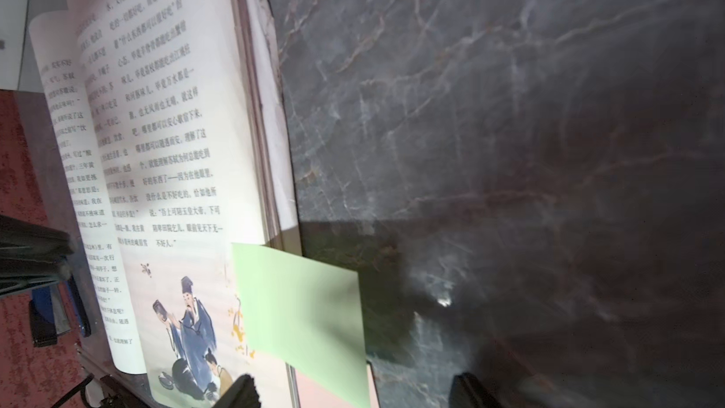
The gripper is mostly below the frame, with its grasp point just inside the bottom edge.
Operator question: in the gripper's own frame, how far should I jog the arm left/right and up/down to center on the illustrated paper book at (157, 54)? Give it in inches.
3.8in left, then 3.6in up
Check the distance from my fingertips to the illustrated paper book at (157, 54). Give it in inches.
6.6in
